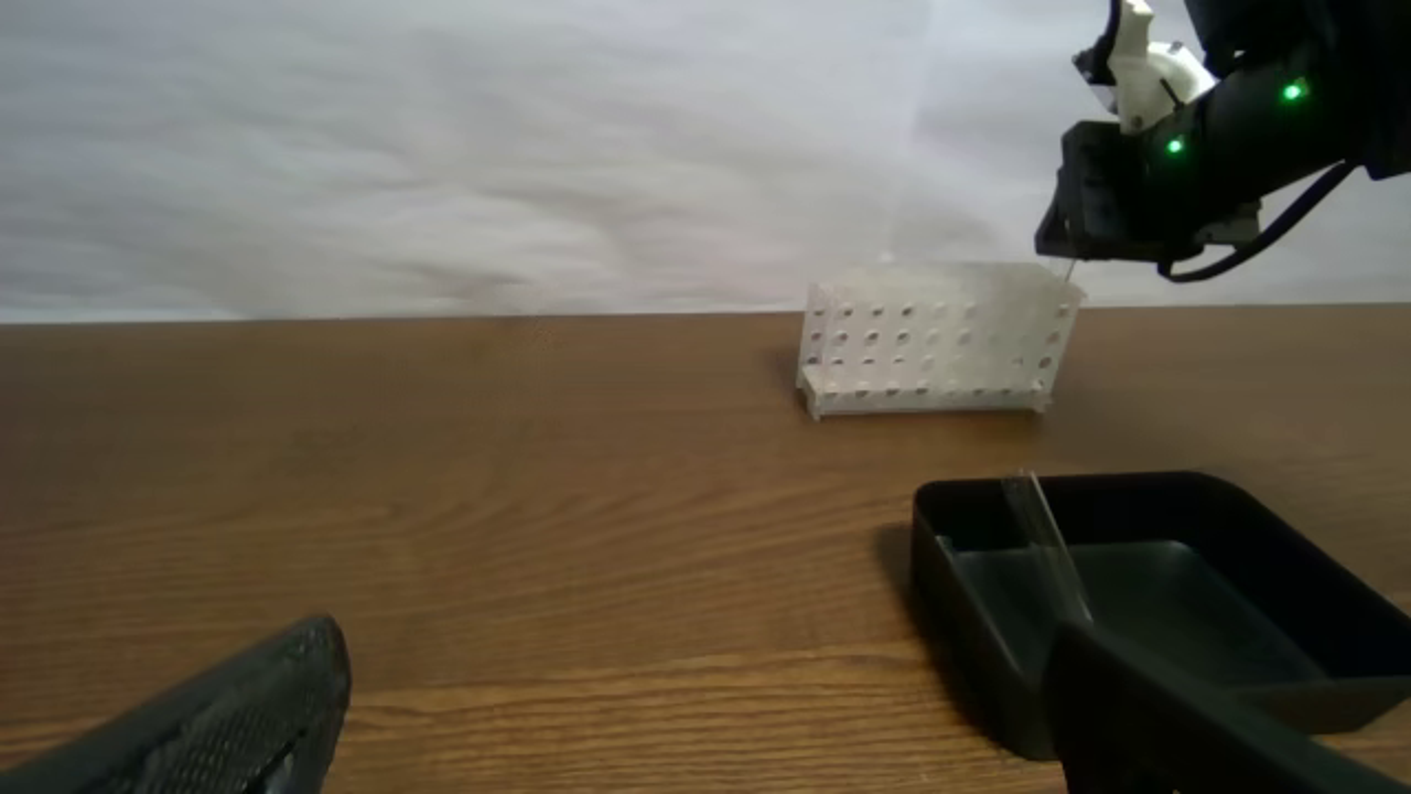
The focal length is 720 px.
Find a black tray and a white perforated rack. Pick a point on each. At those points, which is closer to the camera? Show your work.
Black tray: pixel (1213, 585), depth ≈ 36.8 cm
White perforated rack: pixel (929, 340), depth ≈ 48.5 cm
Comparison: 36.8 < 48.5
Answer: black tray
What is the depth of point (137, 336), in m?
0.56
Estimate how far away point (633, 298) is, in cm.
63.5
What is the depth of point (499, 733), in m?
0.28
